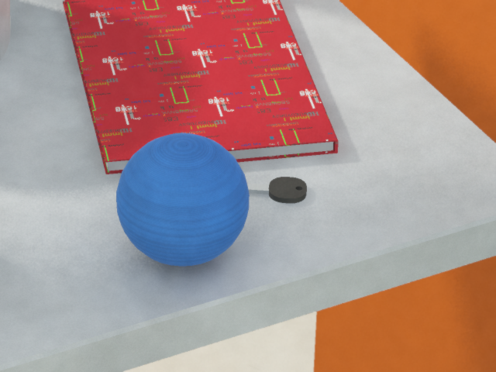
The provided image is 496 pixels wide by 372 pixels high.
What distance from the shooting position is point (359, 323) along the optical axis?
2.287m

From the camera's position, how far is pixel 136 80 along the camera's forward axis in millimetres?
1336

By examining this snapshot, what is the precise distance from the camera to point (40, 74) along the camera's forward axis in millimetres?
1358

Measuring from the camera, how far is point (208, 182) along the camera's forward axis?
1153 mm

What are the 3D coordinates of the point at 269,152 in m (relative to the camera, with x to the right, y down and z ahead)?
(0.013, -0.020, 1.285)

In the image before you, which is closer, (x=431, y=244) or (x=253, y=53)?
(x=431, y=244)

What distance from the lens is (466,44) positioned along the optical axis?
1.939m

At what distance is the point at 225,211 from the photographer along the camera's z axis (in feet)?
3.802

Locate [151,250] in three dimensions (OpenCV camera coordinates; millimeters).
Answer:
(-52, 35, 1168)

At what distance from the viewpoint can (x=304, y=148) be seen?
128.8cm

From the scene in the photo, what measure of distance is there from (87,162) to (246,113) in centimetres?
10.2

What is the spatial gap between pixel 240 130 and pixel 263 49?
94 millimetres

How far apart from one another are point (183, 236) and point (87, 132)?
6.81 inches

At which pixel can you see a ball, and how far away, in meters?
(182, 199), 1.149 meters

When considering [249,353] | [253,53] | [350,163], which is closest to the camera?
[350,163]

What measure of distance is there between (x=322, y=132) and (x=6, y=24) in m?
0.223

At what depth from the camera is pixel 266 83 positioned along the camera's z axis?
1.337m

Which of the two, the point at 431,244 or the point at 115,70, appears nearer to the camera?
the point at 431,244
